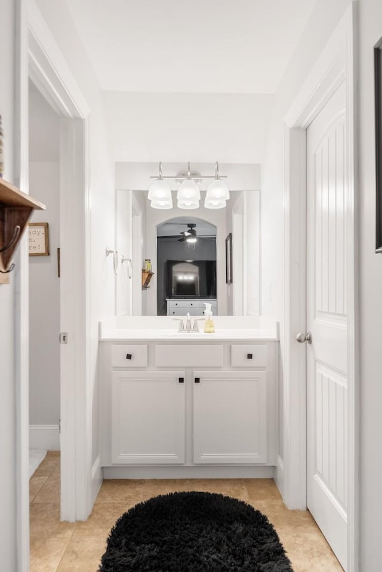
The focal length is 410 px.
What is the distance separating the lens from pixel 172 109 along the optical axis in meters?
2.67

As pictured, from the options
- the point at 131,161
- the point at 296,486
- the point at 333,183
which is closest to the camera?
the point at 333,183

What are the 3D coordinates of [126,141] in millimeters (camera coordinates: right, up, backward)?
(-440, 991, -2818)

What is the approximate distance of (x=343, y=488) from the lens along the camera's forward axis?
1681mm

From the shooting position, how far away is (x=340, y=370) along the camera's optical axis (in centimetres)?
171

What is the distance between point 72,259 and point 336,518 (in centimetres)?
169

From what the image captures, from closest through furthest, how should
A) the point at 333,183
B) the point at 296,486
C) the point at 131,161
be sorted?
the point at 333,183 < the point at 296,486 < the point at 131,161

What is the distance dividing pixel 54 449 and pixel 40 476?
1.49ft

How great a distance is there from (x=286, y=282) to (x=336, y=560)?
1277 millimetres

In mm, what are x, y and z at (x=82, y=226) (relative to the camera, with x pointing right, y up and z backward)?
(-550, 300, -2086)

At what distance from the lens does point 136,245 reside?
9.98 feet

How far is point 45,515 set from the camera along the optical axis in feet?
6.99

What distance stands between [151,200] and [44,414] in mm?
1795

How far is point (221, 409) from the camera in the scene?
8.09 feet

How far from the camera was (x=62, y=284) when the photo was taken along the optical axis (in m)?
2.08

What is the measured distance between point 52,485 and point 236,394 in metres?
1.24

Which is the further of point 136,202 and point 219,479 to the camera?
point 136,202

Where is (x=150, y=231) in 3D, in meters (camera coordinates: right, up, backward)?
(-0.30, 0.41, -3.07)

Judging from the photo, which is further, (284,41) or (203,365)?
(203,365)

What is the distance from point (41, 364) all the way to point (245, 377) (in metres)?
1.60

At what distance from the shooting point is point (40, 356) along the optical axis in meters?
3.11

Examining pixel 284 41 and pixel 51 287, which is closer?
pixel 284 41

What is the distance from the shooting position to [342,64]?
1565 mm
